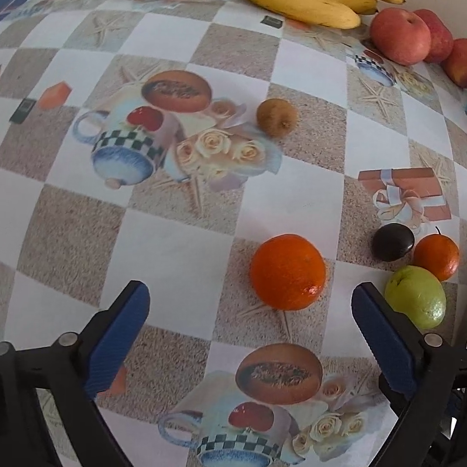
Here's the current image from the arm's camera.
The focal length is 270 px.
Which side of the brown fruit at (277, 117) needs a block so the green fruit at (415, 292) can't slide sideways into it, left or right, from the camera's view? -> right
Between saying the green fruit at (415, 292) is on the photo's right and saying it is on the photo's left, which is the mistake, the first or the second? -> the second
